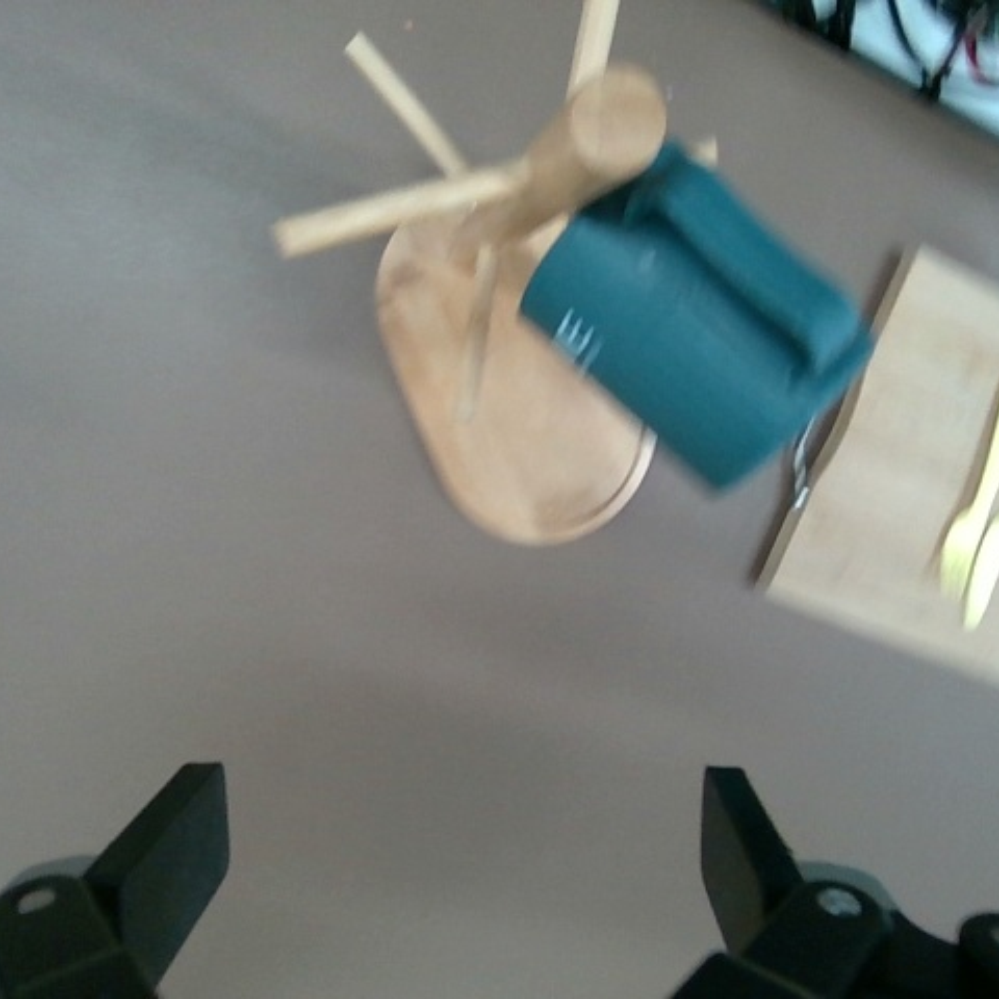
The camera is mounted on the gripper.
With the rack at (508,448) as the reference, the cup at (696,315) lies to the right in the picture.
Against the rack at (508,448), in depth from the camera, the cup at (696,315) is closer.
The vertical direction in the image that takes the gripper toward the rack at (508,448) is up.
